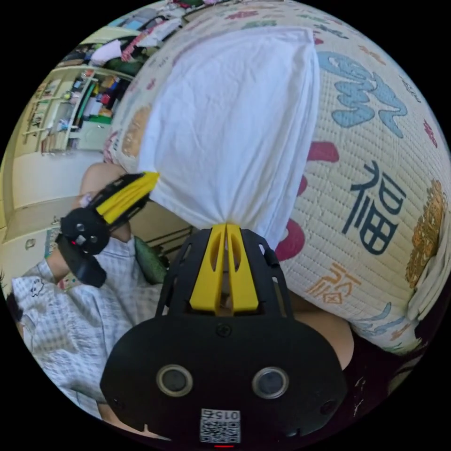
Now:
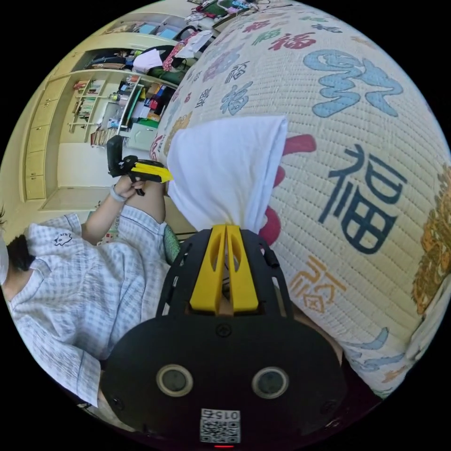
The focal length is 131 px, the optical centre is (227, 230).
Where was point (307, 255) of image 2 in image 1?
[330, 263]
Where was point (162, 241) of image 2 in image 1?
[136, 261]
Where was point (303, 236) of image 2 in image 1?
[328, 247]
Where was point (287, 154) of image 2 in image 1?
[309, 161]
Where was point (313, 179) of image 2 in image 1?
[337, 191]
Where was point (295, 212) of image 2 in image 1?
[320, 224]
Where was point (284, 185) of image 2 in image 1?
[308, 195]
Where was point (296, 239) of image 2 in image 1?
[321, 250]
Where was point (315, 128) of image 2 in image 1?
[336, 136]
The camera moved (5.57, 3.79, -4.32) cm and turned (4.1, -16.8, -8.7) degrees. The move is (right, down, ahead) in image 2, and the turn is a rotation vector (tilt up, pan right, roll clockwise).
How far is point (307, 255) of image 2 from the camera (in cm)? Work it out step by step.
Match in image 1: (330, 263)
Lens distortion: too large to triangulate
Depth by eye ≈ 12.1 cm
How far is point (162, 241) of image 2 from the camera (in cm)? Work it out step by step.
Match in image 1: (136, 261)
Lens distortion: too large to triangulate
Depth by eye ≈ 39.8 cm
